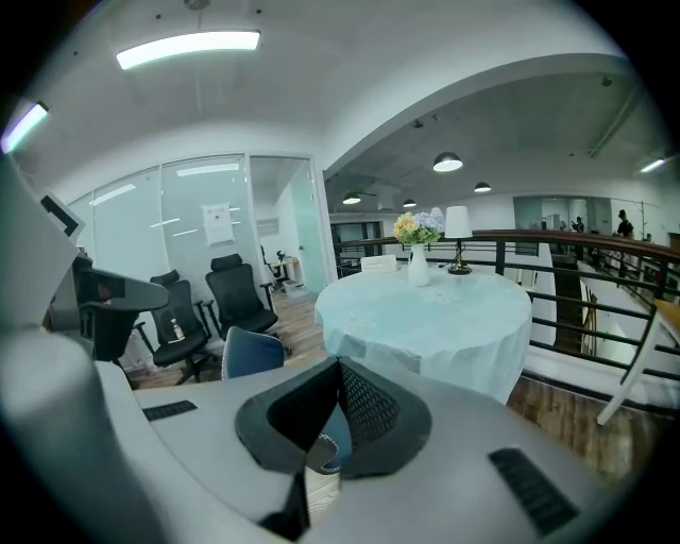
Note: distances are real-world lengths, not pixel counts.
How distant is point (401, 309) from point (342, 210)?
5.056 metres

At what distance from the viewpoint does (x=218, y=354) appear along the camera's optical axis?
147.9cm

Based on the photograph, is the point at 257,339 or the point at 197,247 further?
the point at 197,247

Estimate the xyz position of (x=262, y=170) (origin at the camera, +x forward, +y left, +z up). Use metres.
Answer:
(2.004, 1.162, 1.590)

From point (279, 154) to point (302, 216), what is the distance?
1079 mm

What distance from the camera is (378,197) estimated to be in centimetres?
515.8

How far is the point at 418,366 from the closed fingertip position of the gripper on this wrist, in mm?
334

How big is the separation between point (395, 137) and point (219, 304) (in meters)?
4.702

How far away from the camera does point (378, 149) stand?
352.7cm

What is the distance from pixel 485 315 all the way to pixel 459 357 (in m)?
0.197

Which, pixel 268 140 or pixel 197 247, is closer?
pixel 197 247

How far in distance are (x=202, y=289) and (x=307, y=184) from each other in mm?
2082

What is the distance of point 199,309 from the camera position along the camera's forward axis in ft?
3.677

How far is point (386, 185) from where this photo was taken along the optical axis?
525.1 cm

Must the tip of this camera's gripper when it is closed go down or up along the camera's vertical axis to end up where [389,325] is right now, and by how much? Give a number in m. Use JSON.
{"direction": "down", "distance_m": 0.089}

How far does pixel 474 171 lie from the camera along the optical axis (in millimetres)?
3791

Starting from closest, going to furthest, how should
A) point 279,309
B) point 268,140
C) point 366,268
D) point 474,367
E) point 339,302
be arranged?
point 474,367, point 339,302, point 366,268, point 268,140, point 279,309

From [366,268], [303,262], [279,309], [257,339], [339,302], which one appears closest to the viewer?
[257,339]

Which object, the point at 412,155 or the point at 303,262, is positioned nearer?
the point at 303,262

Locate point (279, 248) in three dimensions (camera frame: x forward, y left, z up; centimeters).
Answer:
(459.4, 181.9, 85.7)

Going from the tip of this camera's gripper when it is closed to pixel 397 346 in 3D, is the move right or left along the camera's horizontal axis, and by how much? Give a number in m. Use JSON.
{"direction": "right", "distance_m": 0.143}

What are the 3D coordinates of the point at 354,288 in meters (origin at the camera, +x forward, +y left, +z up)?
(0.823, -0.071, -0.061)

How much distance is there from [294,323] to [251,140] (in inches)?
102.29

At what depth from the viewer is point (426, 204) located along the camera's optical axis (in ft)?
17.548

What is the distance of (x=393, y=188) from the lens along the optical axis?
5.382m

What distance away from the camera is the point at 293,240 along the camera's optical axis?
3.506 meters

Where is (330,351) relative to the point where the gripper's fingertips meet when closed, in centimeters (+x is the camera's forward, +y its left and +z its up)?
(39.2, 2.5, -19.2)
